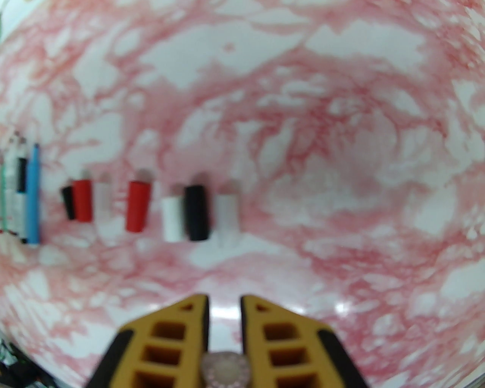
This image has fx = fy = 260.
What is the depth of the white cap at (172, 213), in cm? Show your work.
True span ~ 3.2 cm
Opposite edges: (172, 196), (174, 242)
Apparent span = sqrt((174 - 172)**2 + (242 - 196)**2) = 46 px
Depth = focal length * true span / apparent span = 260 * 3.2 / 46 = 18.1 cm
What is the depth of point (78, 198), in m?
0.19
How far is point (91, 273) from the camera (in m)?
0.21
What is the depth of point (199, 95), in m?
0.18
